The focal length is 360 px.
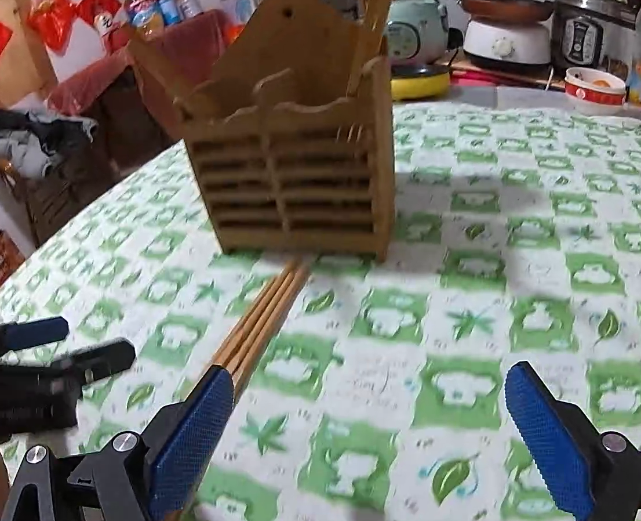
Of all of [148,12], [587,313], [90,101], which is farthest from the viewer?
[90,101]

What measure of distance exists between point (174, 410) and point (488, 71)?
89.8 centimetres

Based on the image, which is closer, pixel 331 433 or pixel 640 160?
pixel 331 433

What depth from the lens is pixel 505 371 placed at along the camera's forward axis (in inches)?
6.49

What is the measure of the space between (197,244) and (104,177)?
7.041 ft

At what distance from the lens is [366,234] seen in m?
0.245

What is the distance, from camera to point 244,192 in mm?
255

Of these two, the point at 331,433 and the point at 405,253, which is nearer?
the point at 331,433

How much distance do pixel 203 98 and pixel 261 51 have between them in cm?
5.7

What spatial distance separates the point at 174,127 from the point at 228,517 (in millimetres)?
1902

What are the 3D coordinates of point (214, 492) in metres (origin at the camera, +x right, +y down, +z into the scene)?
(-0.057, 0.114, 0.146)

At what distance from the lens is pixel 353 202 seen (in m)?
0.239

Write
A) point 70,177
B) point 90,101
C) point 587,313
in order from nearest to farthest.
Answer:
1. point 587,313
2. point 90,101
3. point 70,177

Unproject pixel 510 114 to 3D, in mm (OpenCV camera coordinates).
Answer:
(286, -230, 461)

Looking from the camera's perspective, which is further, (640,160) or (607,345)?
(640,160)

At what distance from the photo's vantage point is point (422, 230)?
274 millimetres

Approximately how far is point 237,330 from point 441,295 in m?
0.134

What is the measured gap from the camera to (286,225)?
26.1 cm

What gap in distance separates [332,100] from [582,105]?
0.489 metres

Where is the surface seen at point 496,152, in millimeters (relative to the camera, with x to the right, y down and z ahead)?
(199, -127, 363)

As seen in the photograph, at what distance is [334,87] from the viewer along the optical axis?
0.789 ft

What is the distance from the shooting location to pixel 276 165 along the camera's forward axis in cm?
23.4

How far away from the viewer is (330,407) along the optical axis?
174mm
